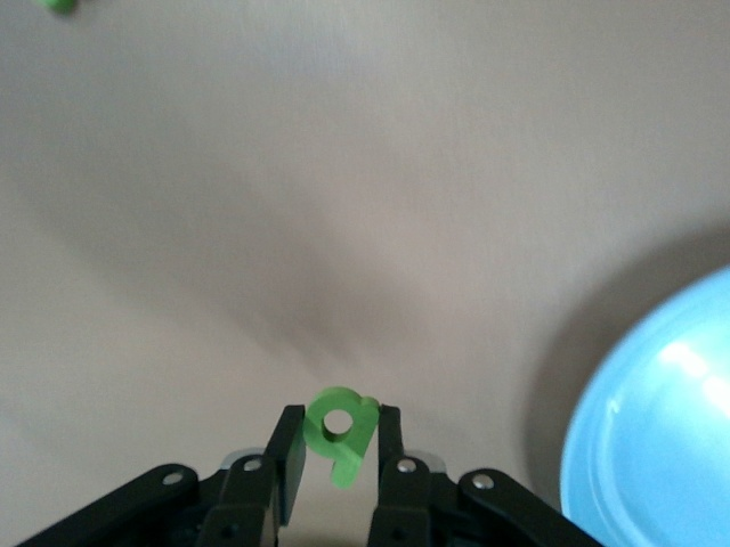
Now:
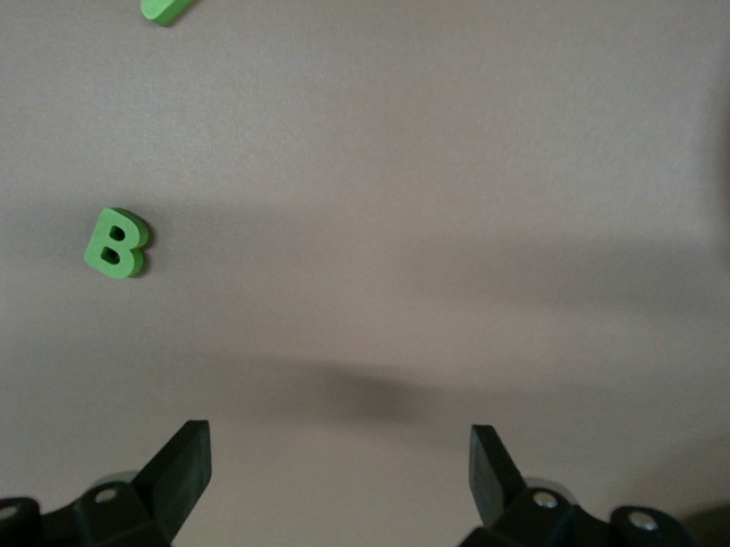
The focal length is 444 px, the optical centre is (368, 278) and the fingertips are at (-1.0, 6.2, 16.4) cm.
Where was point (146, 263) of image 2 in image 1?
[75, 2]
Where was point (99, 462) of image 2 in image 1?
out of view
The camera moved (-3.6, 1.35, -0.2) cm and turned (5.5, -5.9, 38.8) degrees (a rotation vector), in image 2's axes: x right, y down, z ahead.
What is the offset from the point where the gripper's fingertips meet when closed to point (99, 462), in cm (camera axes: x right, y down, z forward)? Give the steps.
In image 1: out of view, so can't triangulate
Depth: about 24.7 cm
Right of the camera: about -15.2 cm
Down from the camera: about 10.4 cm
From the fingertips = (right, down, depth) - fingertips = (-15.2, 10.4, 24.7) - (-1.0, 6.2, 16.4) = (-14.2, 4.2, 8.3) cm
Would the fingertips close on that exact spot? no
